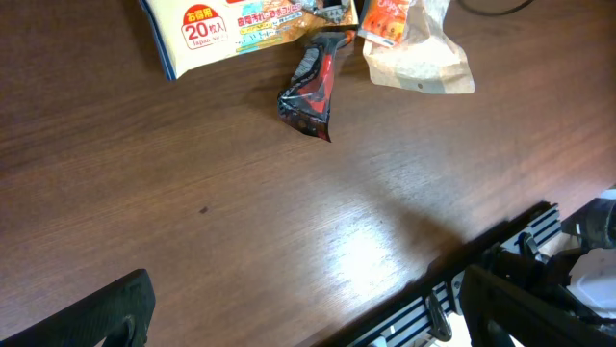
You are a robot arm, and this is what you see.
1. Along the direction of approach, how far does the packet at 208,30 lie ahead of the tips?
0.242 m.
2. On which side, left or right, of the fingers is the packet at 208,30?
For the packet at 208,30, it's left.
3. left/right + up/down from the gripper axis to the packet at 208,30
It's 0.092 m to the left and 0.065 m up in the gripper's frame.
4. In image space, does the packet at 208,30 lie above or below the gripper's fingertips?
In the photo, the packet at 208,30 is above the gripper's fingertips.
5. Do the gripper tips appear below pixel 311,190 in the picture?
Yes.
